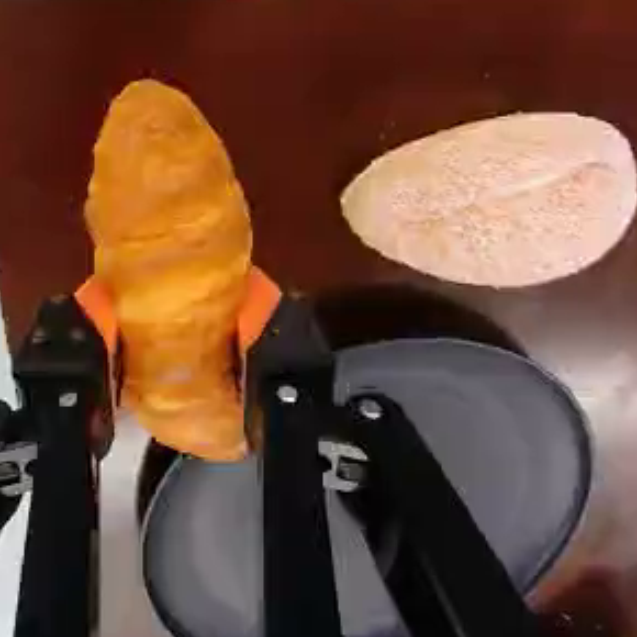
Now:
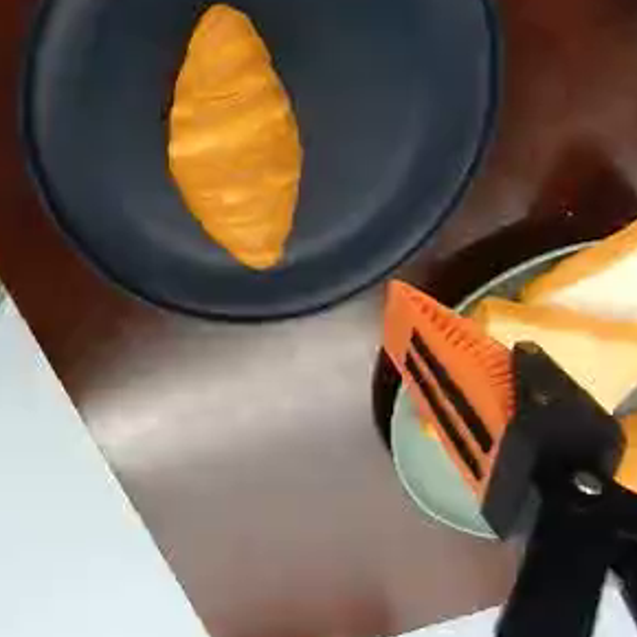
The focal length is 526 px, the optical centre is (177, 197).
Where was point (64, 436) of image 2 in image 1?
out of view
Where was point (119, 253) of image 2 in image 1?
[186, 610]
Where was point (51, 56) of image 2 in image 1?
hidden
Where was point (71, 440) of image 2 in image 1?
out of view
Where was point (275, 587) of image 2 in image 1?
out of view
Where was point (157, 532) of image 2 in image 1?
out of view
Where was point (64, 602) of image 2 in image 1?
out of view
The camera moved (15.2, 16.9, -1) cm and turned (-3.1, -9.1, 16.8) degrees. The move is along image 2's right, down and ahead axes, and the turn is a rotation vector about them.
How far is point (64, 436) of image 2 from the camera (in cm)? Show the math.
Same point in image 1: out of view, so can't triangulate
Depth by eye ≈ 131.9 cm
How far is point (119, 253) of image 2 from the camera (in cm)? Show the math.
Same point in image 1: (186, 610)
Lens distortion: small
Without the rotation = (186, 610) rotated by (3.1, 9.1, -16.8) degrees = (382, 547)
Disparity in y = 547 − 253 = 294 px
Pixels from centre = 547 − 197 = 350 px
Depth = (focal length × move down − pixels from centre × move ahead) / disparity = (526 × 16.9 − 350 × (-1)) / 294 = (8889.4 − (-350)) / 294 = 9239.4 / 294 = 31.4 cm
